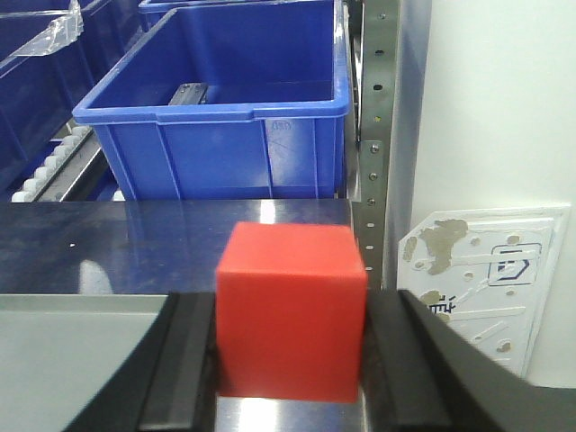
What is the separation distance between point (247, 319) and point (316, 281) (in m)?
0.02

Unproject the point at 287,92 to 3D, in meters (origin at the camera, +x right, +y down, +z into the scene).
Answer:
(-0.004, -0.225, 0.911)

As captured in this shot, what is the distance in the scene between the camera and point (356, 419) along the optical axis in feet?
1.08

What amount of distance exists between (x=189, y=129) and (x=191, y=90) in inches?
13.59

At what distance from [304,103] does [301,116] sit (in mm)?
16

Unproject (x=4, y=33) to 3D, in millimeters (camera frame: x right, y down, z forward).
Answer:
(-610, -362, 958)

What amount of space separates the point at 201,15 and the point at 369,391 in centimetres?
91.0

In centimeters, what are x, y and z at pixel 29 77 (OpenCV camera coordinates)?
(-44.2, -21.3, 76.5)

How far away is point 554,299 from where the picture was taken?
0.92 meters

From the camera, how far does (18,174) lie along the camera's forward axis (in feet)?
2.45

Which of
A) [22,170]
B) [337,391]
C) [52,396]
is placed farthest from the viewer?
[22,170]

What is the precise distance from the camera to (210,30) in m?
0.90

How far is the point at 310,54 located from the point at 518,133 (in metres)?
0.42

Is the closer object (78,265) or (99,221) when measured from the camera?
(78,265)

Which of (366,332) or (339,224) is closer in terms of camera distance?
(366,332)

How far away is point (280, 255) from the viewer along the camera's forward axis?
97 millimetres

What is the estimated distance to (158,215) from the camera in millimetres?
586

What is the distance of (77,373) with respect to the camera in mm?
375

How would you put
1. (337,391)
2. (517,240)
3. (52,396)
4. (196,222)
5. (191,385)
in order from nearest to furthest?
(191,385) → (337,391) → (52,396) → (196,222) → (517,240)

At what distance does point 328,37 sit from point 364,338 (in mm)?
872

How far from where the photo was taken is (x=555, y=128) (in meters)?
0.74

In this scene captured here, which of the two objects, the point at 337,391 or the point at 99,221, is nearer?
the point at 337,391

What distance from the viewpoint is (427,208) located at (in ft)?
2.72
